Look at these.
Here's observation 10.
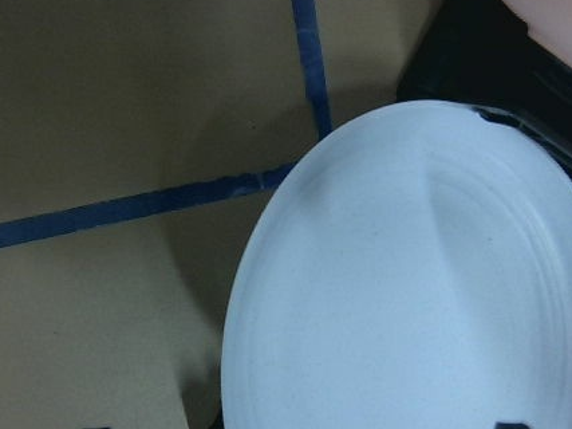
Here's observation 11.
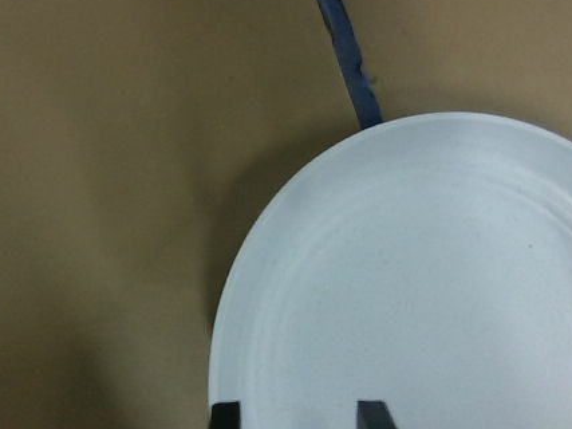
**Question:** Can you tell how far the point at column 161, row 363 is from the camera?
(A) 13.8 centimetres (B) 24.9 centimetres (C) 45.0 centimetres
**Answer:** (B) 24.9 centimetres

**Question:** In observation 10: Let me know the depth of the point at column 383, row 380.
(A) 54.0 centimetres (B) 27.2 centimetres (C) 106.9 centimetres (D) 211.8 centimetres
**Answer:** (B) 27.2 centimetres

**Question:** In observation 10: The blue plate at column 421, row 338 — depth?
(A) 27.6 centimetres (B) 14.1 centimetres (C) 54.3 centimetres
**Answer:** (A) 27.6 centimetres

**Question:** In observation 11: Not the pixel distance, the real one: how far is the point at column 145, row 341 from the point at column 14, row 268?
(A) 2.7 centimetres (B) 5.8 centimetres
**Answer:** (B) 5.8 centimetres

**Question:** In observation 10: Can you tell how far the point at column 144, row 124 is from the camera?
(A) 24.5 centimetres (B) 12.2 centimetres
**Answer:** (A) 24.5 centimetres

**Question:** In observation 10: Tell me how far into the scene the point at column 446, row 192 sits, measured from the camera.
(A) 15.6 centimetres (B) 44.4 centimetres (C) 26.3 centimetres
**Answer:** (C) 26.3 centimetres

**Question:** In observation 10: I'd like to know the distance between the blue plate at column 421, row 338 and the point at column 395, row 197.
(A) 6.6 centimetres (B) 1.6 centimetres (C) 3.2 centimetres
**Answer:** (A) 6.6 centimetres

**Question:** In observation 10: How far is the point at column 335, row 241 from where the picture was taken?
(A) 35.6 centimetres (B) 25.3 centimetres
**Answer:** (B) 25.3 centimetres

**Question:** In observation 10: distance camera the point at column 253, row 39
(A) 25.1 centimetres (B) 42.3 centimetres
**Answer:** (A) 25.1 centimetres

